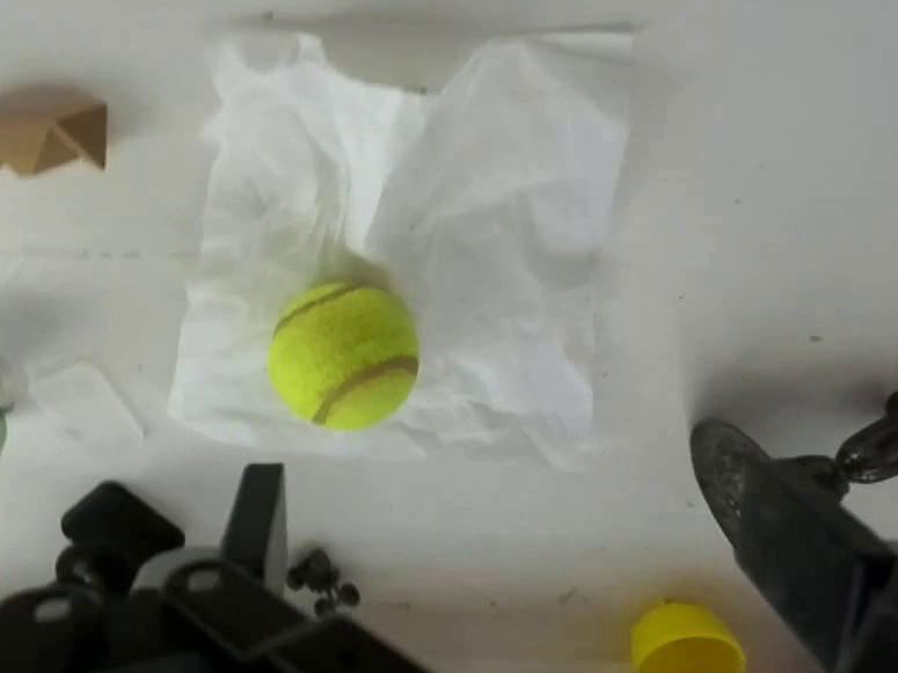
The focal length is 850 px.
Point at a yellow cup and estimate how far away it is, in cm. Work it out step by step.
Location: (684, 646)
Endpoints: (631, 639), (737, 641)
Size in pixels = √((737 - 631)² + (641 - 639)²) = 106 px
Real size ≈ 5.6 cm
Depth = focal length × real size / size in pixels = 850 × 5.6 / 106 = 44.9 cm
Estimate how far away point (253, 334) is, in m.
0.383
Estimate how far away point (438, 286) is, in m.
0.370
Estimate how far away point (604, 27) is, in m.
0.317
